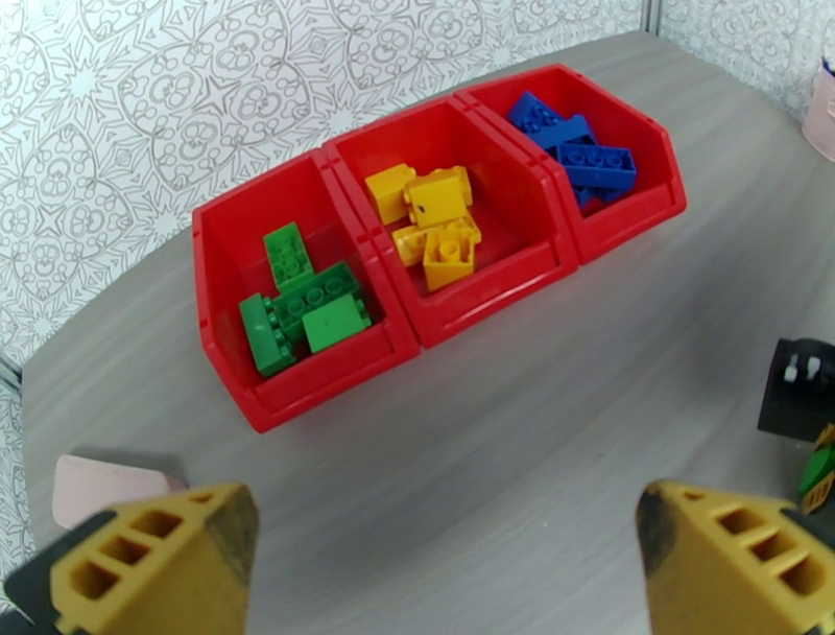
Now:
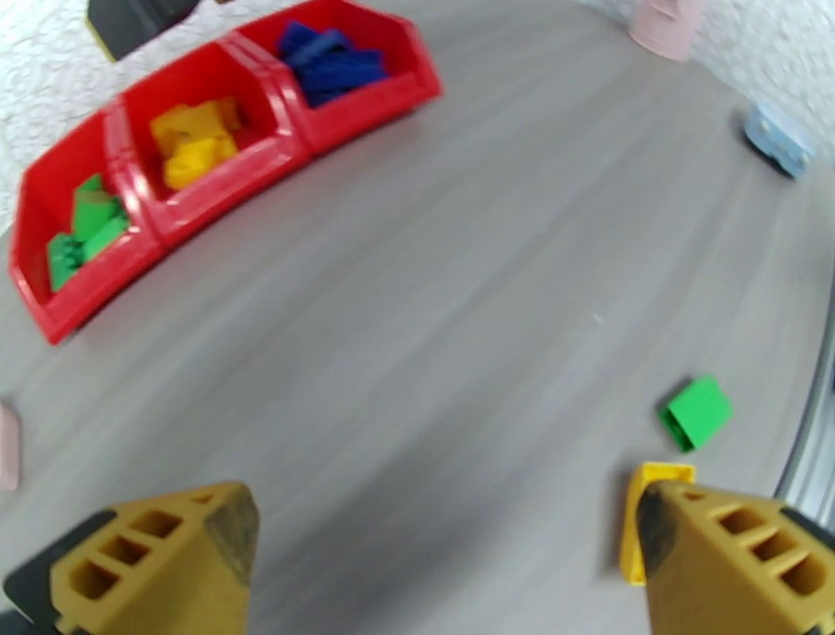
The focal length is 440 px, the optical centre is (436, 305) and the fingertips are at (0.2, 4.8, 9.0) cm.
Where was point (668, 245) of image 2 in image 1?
out of view
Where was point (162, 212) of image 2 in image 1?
[423, 310]
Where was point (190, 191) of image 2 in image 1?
[455, 290]
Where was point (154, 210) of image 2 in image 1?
[414, 306]
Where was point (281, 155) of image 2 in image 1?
[554, 264]
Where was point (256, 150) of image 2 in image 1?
[528, 254]
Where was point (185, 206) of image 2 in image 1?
[449, 307]
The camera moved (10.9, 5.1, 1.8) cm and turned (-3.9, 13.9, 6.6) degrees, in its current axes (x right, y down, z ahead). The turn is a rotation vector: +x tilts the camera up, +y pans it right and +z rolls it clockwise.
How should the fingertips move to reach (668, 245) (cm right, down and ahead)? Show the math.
Match in image 1: out of view, so can't triangulate
Depth by eye ≈ 28.1 cm
Right of the camera ≈ 16.8 cm
Down from the camera ≈ -4.3 cm
From the fingertips = (right, down, depth) − fingertips = (16.8, -4.3, 28.1) − (0.2, 4.8, 9.0) = (16.6, -9.1, 19.1) cm
Between the fingers? no
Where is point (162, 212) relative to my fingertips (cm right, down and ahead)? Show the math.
Match in image 1: (423, 310)
Lens distortion: too large to triangulate
Depth by eye ≈ 23.7 cm
Right of the camera ≈ -17.9 cm
Down from the camera ≈ -6.1 cm
From the fingertips = (right, down, depth) − fingertips = (-17.9, -6.1, 23.7) − (0.2, 4.8, 9.0) = (-18.1, -10.9, 14.7) cm
Between the fingers? no
